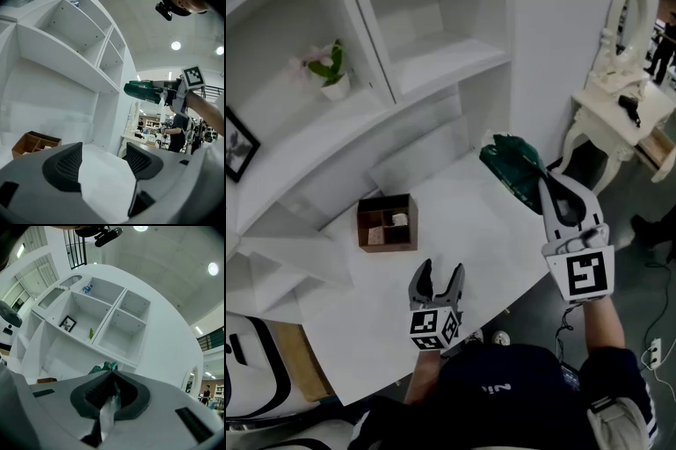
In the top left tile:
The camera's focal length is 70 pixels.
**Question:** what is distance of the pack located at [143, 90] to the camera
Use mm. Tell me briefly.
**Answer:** Estimated at 244 mm.

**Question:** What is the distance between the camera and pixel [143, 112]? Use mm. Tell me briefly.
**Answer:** It's 5376 mm away.

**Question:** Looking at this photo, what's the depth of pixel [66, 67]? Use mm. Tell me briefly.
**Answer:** Somewhere near 274 mm.

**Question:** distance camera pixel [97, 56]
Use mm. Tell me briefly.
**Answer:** About 287 mm.

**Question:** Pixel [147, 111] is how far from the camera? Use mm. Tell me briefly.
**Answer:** 4856 mm, roughly.

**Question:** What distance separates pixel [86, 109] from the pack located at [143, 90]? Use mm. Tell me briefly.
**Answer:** Looks like 490 mm.

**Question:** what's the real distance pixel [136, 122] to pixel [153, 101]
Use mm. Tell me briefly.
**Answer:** Straight line: 1880 mm.

